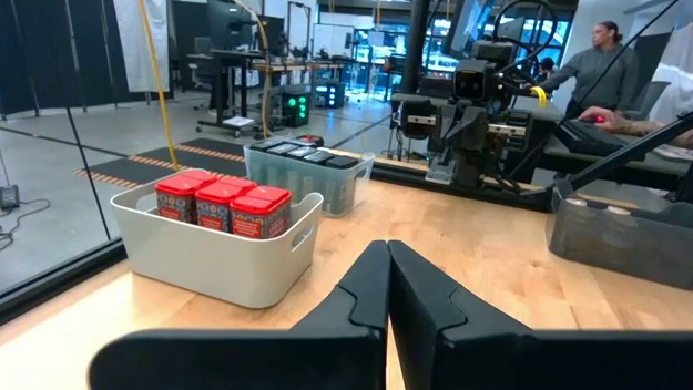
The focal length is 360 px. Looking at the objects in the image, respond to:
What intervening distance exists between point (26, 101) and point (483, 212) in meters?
5.27

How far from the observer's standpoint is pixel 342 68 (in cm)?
497.6

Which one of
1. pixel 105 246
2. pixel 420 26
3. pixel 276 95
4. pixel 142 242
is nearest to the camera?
pixel 142 242

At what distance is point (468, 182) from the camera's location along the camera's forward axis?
2.286 ft

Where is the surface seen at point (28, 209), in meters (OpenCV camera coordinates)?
(-1.963, 0.092, 2.215)

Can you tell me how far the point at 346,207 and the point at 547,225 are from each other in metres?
0.34

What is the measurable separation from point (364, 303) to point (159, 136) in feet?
14.70

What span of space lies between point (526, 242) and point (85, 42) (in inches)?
220.33

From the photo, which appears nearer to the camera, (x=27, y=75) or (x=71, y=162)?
(x=71, y=162)

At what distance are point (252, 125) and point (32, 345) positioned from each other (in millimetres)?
4203

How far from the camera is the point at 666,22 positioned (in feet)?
13.92

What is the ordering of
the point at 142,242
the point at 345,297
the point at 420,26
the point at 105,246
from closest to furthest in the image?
the point at 345,297 < the point at 142,242 < the point at 105,246 < the point at 420,26

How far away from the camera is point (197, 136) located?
4.06m

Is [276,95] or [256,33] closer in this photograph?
[256,33]

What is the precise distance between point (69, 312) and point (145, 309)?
0.205 feet

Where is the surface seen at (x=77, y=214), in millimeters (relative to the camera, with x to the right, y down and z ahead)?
(-1670, 120, 2223)

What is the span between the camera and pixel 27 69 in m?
3.96

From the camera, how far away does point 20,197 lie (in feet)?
7.76

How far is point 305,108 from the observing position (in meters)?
4.71

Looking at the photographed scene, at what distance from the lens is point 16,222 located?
6.813 ft

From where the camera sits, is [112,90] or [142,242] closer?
[142,242]

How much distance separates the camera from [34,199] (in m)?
2.35

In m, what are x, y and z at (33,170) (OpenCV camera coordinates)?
(-2.460, -0.197, 2.829)
